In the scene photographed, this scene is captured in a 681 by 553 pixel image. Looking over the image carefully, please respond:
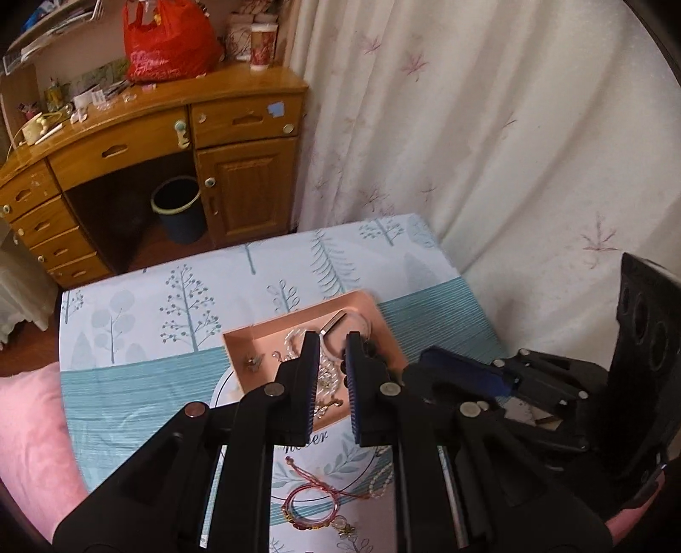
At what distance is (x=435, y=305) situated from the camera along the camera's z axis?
0.379 m

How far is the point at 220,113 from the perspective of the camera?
0.701 m

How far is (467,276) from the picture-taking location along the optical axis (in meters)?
0.445

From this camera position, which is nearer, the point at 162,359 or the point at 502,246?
the point at 162,359

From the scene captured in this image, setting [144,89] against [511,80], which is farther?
[144,89]

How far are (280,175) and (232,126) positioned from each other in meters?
0.306

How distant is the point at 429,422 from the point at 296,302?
0.285 meters

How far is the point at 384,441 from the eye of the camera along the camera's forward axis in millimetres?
72

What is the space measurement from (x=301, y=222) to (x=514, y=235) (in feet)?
3.005

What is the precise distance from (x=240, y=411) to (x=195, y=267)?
321 millimetres

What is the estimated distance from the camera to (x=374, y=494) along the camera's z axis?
22.1 centimetres

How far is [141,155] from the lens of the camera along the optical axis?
676 mm

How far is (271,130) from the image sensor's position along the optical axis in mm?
839

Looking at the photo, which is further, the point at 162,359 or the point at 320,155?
the point at 320,155

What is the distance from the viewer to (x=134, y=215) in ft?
3.526

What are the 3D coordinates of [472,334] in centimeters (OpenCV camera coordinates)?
(21.5, 9.9, 36.2)

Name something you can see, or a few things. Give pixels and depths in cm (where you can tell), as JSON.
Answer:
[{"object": "pearl strand", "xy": [381, 481]}, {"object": "bin", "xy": [177, 209]}, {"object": "red cord bracelet", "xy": [311, 506]}, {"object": "pink tray", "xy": [238, 340], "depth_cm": 27.7}, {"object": "pink cushion", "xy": [30, 447]}, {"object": "pale bead bracelet", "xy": [326, 374]}]

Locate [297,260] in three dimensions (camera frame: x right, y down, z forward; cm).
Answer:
(-5.4, -1.6, 37.7)
